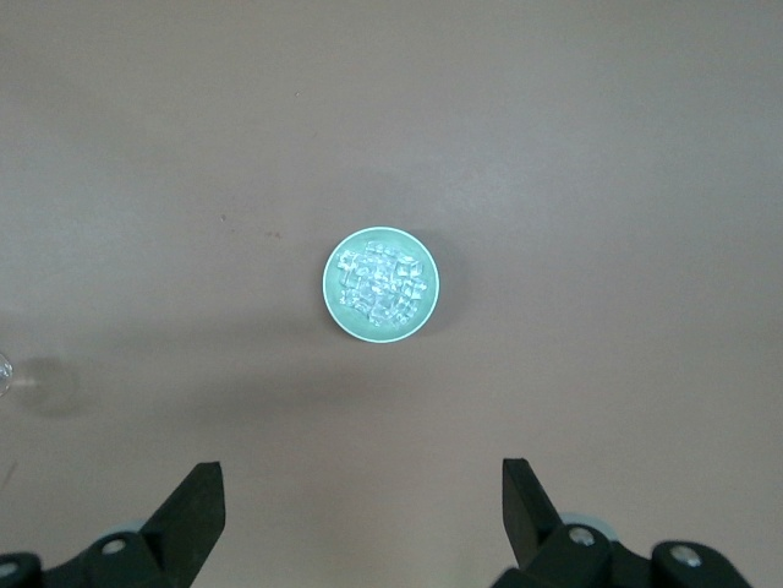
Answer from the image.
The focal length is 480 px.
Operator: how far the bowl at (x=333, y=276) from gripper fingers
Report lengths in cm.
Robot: 41.5
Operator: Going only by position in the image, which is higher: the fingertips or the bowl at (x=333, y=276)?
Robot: the bowl at (x=333, y=276)
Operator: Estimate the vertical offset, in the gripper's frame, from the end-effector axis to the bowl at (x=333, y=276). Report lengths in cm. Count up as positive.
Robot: 3.6
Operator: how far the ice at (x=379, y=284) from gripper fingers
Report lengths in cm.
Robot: 41.6
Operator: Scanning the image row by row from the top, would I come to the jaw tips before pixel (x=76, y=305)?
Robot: no
